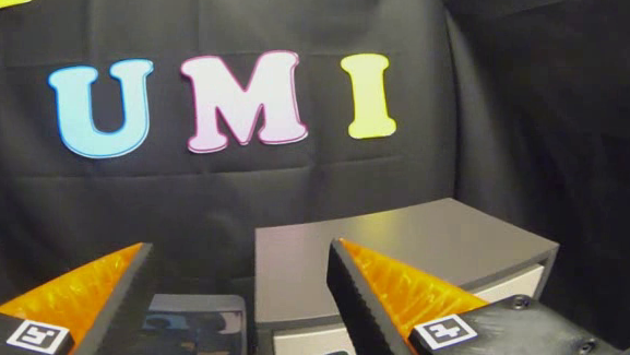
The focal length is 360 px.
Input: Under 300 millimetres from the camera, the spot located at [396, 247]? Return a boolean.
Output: false
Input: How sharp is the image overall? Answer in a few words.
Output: Somewhat soft and grainy
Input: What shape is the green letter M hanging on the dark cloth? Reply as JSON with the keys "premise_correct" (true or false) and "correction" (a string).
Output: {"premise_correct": false, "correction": "The letter M is pink, not green."}
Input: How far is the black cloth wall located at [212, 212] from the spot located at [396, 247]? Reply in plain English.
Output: As the crow flies, the black cloth wall located at [212, 212] to the spot located at [396, 247] is 582 millimetres.
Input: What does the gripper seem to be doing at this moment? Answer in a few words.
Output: Hovering open and empty near a grey-topped box; exact task unclear
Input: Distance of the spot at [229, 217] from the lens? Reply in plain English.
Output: The image puts the spot at [229, 217] at a depth of 956 millimetres.
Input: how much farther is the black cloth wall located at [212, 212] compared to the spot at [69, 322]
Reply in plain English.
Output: The extra depth of the black cloth wall located at [212, 212] over the spot at [69, 322] is 862 millimetres.
